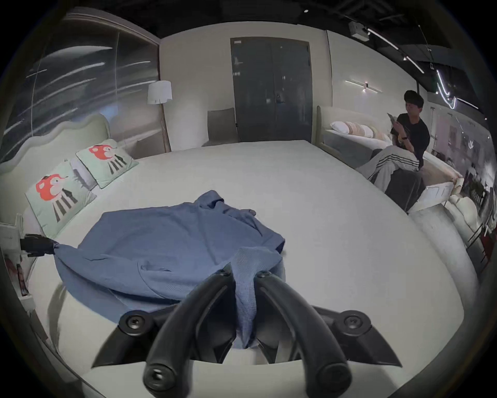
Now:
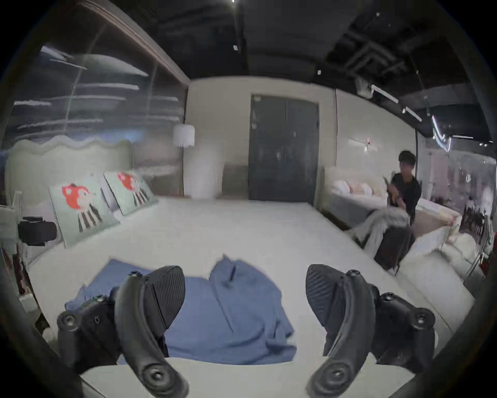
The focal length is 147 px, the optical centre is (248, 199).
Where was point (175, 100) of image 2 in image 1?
[146, 62]
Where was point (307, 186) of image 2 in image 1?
[303, 125]
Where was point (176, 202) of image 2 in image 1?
[156, 158]
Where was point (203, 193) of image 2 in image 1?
[192, 149]
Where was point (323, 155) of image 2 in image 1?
[318, 96]
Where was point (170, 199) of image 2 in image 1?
[150, 158]
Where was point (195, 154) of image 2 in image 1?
[176, 110]
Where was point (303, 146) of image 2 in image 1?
[294, 86]
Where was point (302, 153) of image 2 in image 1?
[294, 93]
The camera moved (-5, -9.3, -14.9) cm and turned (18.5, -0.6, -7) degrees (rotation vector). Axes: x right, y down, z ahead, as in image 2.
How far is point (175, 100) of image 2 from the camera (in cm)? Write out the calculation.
Same point in image 1: (146, 62)
Lens distortion: too large to triangulate
Estimated depth ≈ 216.6 cm
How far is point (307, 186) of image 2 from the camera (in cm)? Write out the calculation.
Same point in image 1: (303, 125)
Lens distortion: too large to triangulate
Estimated depth ≈ 295.6 cm
